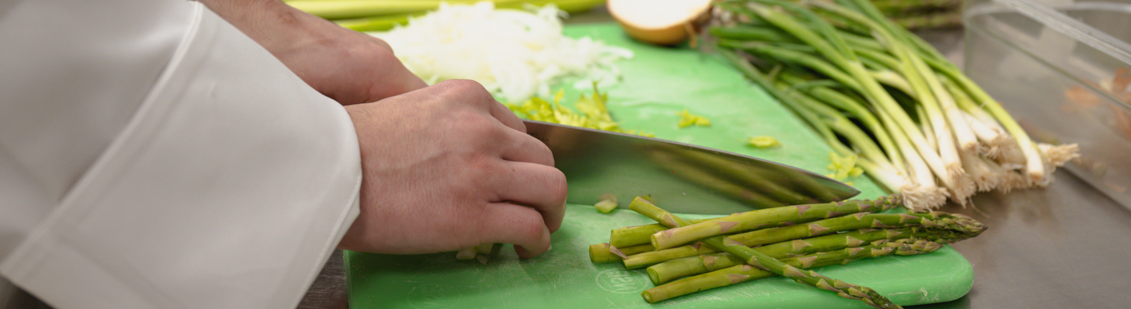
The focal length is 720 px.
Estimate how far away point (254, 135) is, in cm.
25.5
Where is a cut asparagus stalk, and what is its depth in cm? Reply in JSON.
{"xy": [826, 229], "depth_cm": 35.7}
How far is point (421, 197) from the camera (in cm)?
29.5
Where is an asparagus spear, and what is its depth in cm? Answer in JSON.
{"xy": [803, 247], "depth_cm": 34.9}
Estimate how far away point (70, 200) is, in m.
0.22
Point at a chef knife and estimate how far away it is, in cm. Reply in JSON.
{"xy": [676, 172], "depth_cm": 39.2}
